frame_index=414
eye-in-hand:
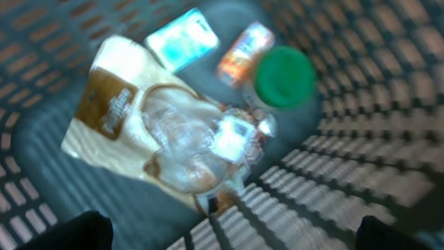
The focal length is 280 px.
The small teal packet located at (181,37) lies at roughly 35cm from the camera.
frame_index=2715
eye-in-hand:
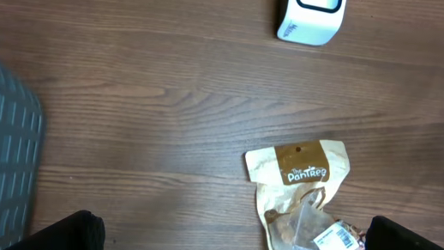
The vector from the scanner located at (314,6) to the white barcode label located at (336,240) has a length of 33cm.
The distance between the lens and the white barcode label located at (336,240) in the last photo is 36cm.
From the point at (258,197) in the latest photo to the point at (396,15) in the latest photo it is 42cm.
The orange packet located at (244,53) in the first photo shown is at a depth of 33cm.
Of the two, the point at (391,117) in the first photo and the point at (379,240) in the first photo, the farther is the point at (391,117) in the first photo.
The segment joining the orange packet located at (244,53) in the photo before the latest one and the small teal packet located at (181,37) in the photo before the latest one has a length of 8cm.
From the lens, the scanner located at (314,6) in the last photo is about 41cm away.
